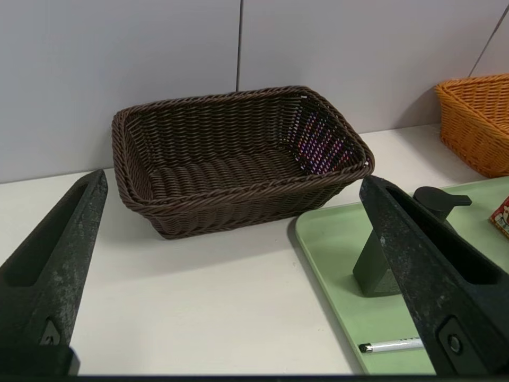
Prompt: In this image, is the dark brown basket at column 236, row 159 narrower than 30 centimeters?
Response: Yes.

